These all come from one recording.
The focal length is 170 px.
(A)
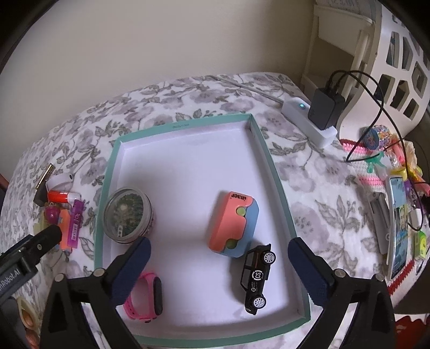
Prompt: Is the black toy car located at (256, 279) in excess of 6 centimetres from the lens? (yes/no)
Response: Yes.

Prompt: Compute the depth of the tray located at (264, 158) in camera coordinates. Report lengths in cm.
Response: 22.0 centimetres.

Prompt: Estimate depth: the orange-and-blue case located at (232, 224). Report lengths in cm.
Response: 17.0 centimetres.

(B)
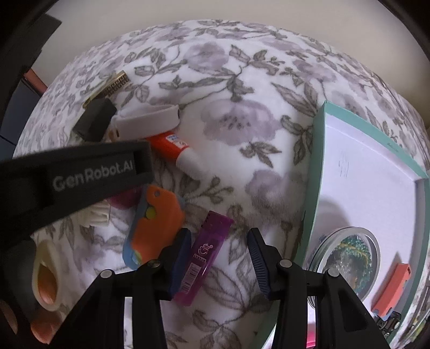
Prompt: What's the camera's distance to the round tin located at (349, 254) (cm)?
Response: 8.6 centimetres.

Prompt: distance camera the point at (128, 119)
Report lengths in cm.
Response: 11.0 centimetres.

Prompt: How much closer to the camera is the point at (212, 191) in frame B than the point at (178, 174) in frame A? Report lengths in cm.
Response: 9.4 centimetres.

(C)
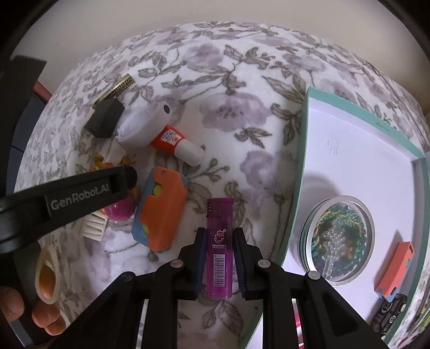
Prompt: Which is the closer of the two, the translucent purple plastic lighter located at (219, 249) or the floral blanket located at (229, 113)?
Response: The translucent purple plastic lighter.

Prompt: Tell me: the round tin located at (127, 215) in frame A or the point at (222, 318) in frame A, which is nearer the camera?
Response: The point at (222, 318) in frame A.

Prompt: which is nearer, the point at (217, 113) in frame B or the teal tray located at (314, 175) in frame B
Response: The teal tray located at (314, 175) in frame B.

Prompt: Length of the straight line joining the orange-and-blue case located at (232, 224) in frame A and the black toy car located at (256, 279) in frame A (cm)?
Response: 6.2 centimetres.

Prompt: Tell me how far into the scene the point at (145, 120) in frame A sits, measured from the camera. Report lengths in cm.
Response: 30.0 centimetres.

